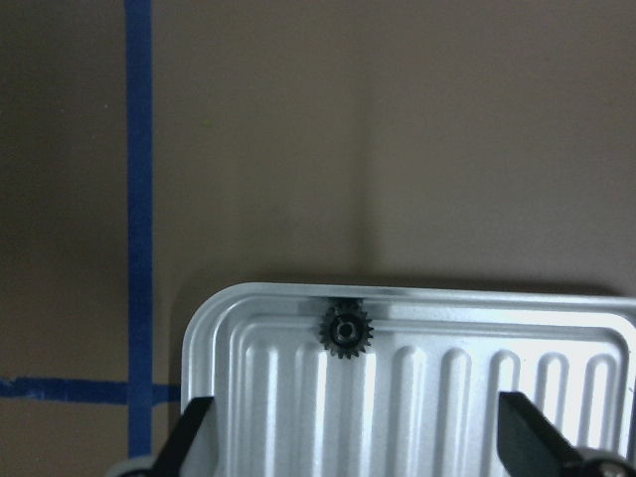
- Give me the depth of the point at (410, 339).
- 7.5 inches
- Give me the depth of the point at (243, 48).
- 7.1 inches
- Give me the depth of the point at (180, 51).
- 7.1 inches
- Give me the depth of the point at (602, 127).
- 7.3 inches
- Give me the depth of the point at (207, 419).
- 5.3 inches
